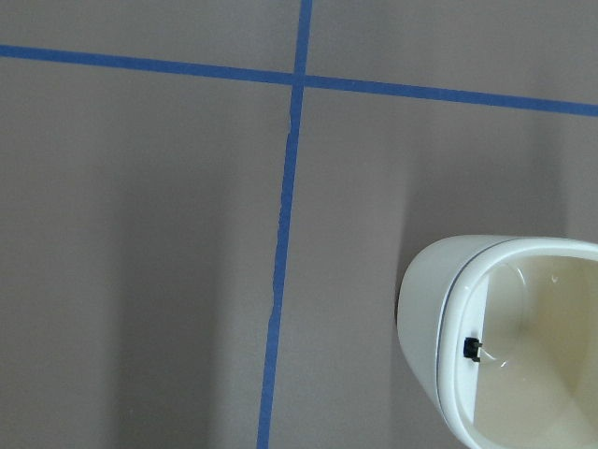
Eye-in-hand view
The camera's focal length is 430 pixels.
the depth at the point at (x=199, y=318) in centimetres? Use a full sentence.
From the viewpoint of this photo, the point at (x=199, y=318) is 37.4 cm away.
Estimate how far from the lens the point at (x=5, y=283) is. (Unit: centimetres) Use a full sentence.
From the lens, the point at (x=5, y=283) is about 37.0 cm away.
Looking at this photo, what's the depth of the point at (x=357, y=321) in centimetres? Use a full sentence.
From where the picture was taken, the point at (x=357, y=321) is about 37.7 cm away.
distance camera the point at (x=92, y=268)
(Unit: centimetres) Use a full sentence.
The point at (x=92, y=268) appears at a camera distance of 37.1 cm.
Please tell me the depth of the point at (x=217, y=60) as seen from the camera. (Unit: centimetres) Use a full sentence.
The distance between the lens and the point at (x=217, y=60) is 37.1 cm.
